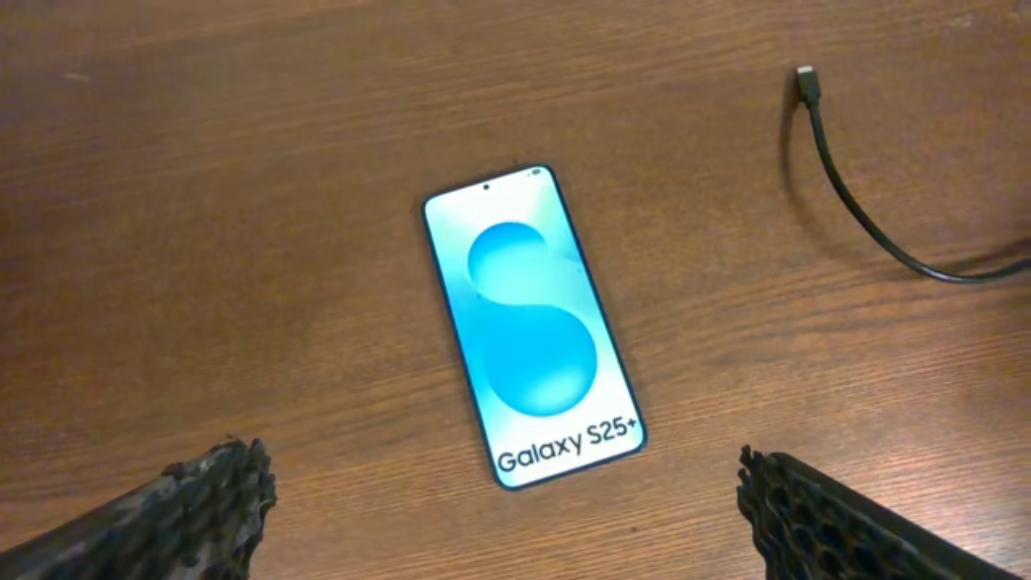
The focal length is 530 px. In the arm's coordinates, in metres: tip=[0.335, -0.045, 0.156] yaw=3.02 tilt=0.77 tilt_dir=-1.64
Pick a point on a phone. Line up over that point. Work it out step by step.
Phone: at (535, 323)
Where the gripper would land: (531, 464)
Gap right in the picture ≈ 0.003 m
Gap up in the picture ≈ 0.069 m
Picture right, in the arm's axes = (cos(yaw), sin(yaw)) = (cos(3.02), sin(3.02)) = (-0.993, 0.121)
Picture up, in the arm's axes = (-sin(yaw), cos(yaw)) = (-0.121, -0.993)
Move = gap right × picture right + gap up × picture up = 0.003 × (-0.993, 0.121) + 0.069 × (-0.121, -0.993) = (-0.011, -0.068) m
Goal = tip + move = (0.335, -0.045) + (-0.011, -0.068) = (0.324, -0.113) m
Length of the move = √((-0.011)² + (-0.068)²) = 0.069 m
Already lined up (within 0.02 m)? 0.069 ≥ 0.02, so no
